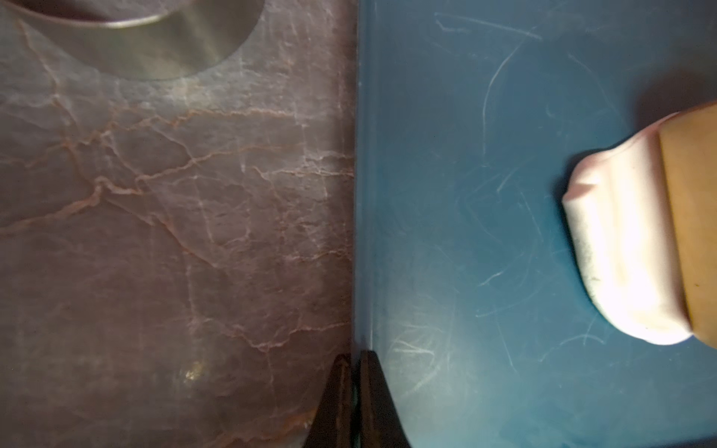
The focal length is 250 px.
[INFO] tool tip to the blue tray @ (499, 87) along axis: 5.6 centimetres
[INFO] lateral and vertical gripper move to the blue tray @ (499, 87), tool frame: right 6.0 centimetres; up 8.8 centimetres
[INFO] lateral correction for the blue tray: right
